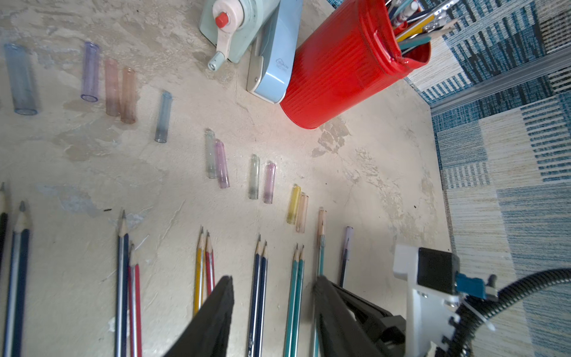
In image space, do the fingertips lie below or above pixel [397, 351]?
above
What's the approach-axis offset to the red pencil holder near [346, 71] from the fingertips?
17.1 centimeters
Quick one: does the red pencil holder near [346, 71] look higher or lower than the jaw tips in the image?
higher
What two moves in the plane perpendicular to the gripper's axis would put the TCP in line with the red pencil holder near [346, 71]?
right: 7.4 centimeters; up: 8.3 centimeters
